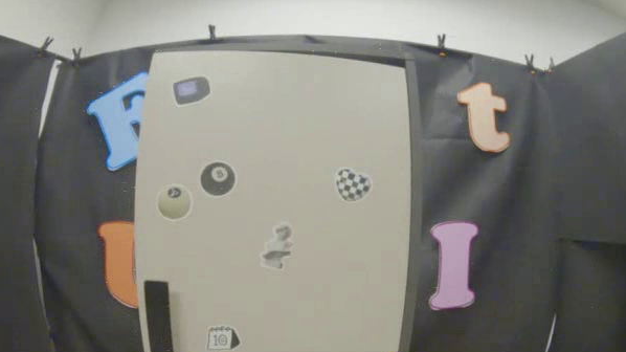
Operator: How distant is the pale cabinet door @ (281, 143) from point (398, 24), in inches?
Robot: 42.9 inches
Operator: How distant is point (436, 151) from point (556, 320), in inches?
Robot: 33.1 inches
Operator: How distant is point (231, 119) from point (323, 187), in inches?
Robot: 5.9 inches
Operator: How distant is point (386, 231) from point (424, 68), in inches?
Robot: 36.9 inches
Operator: For this image, determine the depth of the pale cabinet door @ (281, 143). In inches, please.
Robot: 16.9 inches
Operator: Where along the depth axis is point (231, 119), counting from the camera, in inches?
Robot: 16.4 inches
Operator: Find which of point (398, 24) and point (323, 187) lies farther from the camera.
Robot: point (398, 24)
